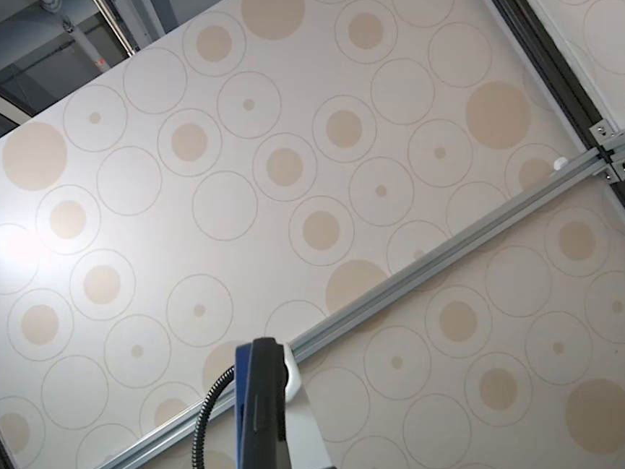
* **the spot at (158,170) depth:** 0.760 m.
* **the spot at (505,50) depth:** 0.822 m.
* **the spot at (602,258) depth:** 0.795 m.
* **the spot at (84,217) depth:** 0.744 m.
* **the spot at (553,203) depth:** 0.798 m.
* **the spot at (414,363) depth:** 0.760 m.
